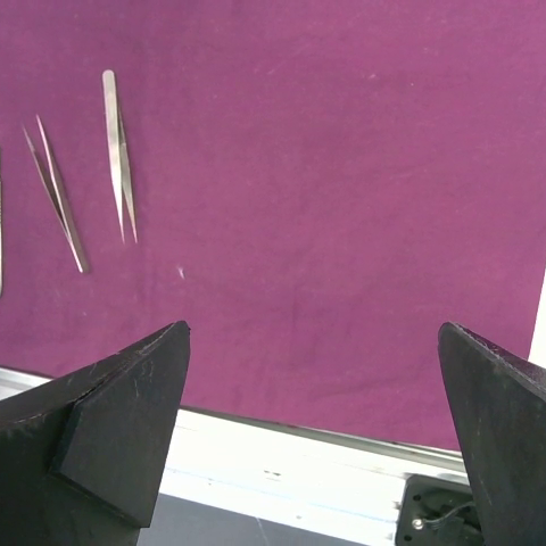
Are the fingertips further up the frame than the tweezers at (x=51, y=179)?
no
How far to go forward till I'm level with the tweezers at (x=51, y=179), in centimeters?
21.6
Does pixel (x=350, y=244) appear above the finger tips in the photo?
yes
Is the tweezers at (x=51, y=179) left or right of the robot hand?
left
